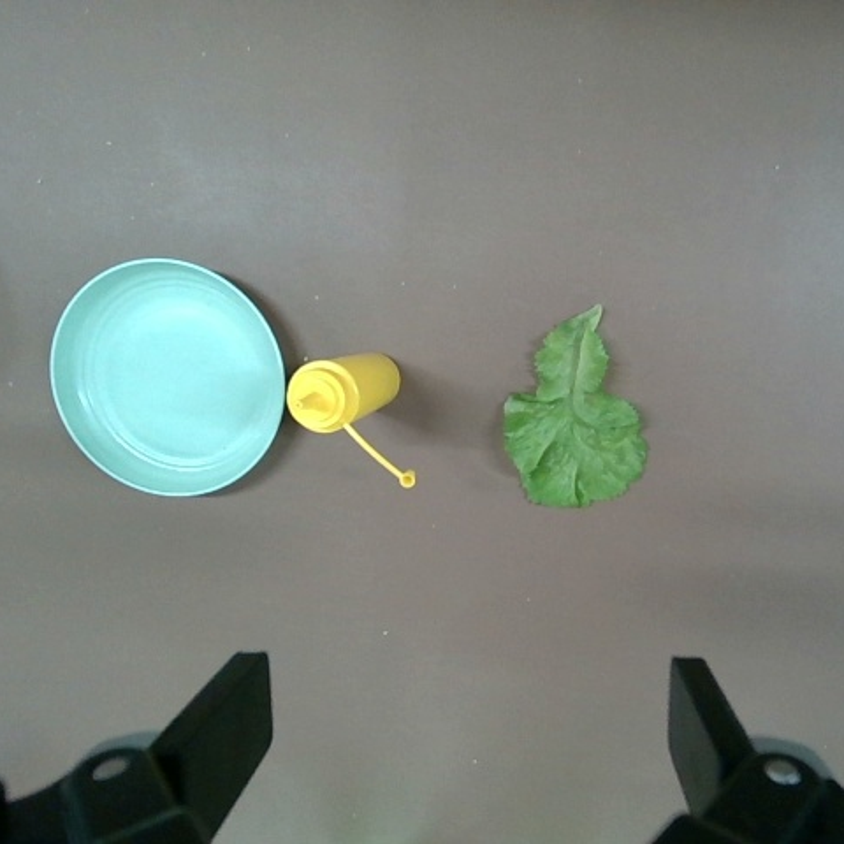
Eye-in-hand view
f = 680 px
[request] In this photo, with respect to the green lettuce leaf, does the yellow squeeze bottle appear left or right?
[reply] Left.
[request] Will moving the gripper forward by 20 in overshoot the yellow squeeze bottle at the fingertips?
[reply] Yes.
